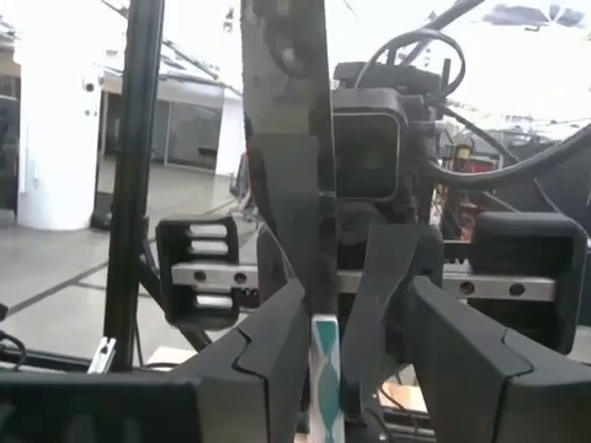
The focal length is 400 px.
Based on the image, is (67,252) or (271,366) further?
(67,252)

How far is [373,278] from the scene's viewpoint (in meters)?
0.143

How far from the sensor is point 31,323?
2.532 metres

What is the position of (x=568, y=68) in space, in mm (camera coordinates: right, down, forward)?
(2842, -1598, 3968)

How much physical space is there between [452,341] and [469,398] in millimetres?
10

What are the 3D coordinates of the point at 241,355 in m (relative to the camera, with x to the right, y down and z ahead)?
(-0.008, 0.021, 0.064)

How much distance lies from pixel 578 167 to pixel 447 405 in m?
4.175

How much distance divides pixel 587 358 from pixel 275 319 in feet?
12.437

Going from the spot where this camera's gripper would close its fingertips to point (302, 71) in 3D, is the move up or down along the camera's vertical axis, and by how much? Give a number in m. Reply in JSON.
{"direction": "up", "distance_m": 0.059}

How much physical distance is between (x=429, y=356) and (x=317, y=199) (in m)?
0.046

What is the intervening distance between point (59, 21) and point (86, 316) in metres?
3.226

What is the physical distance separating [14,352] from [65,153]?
14.005 ft

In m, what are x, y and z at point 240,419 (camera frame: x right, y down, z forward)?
(-0.006, 0.023, 0.047)

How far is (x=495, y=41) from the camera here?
4065 mm

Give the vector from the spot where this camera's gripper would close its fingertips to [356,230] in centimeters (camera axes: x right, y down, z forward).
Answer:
(1.0, -1.5, 6.8)

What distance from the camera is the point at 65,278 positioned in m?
3.225

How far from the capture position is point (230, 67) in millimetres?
5019

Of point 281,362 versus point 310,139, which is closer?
point 281,362

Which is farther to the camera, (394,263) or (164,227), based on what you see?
(164,227)

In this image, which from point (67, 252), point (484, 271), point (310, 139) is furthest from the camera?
point (67, 252)

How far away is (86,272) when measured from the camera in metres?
3.425

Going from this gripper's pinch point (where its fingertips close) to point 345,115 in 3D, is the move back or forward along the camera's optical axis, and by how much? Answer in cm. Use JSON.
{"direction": "forward", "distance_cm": 6.1}

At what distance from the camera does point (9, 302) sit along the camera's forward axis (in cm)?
273.8

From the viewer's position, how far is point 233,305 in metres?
0.197

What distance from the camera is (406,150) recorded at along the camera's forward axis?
0.581 ft

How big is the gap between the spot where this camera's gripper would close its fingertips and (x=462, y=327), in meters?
0.038

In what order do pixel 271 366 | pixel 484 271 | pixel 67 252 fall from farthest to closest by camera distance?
pixel 67 252 → pixel 484 271 → pixel 271 366
